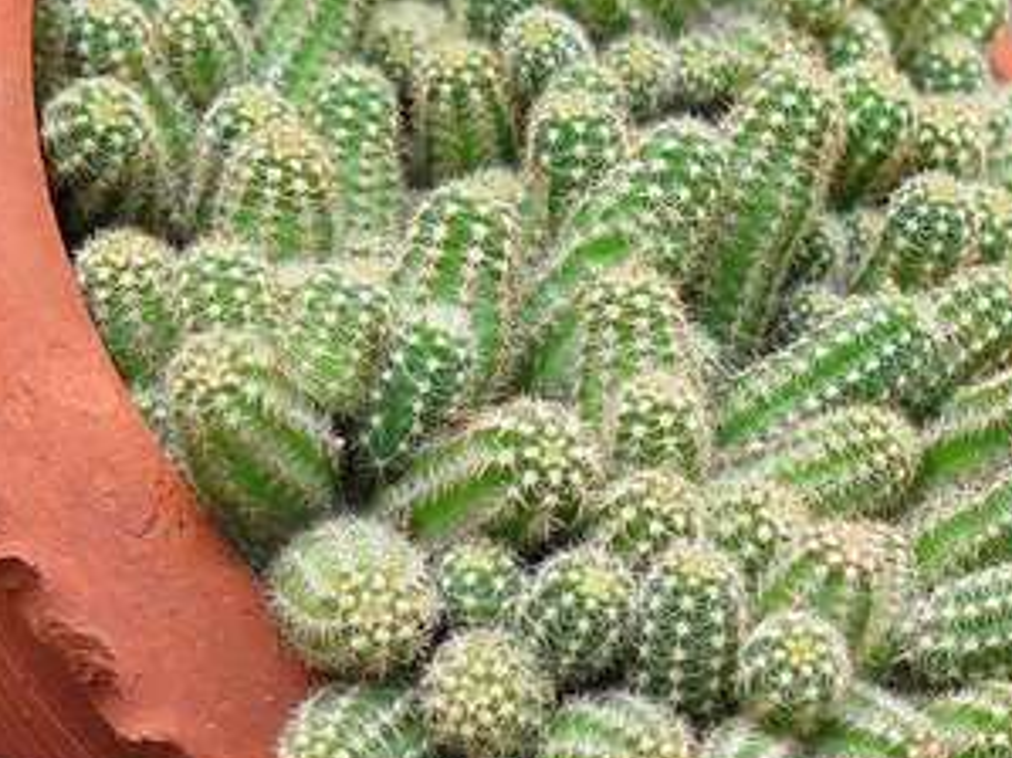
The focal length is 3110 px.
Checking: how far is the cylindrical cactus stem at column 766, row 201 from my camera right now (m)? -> 0.474 metres.
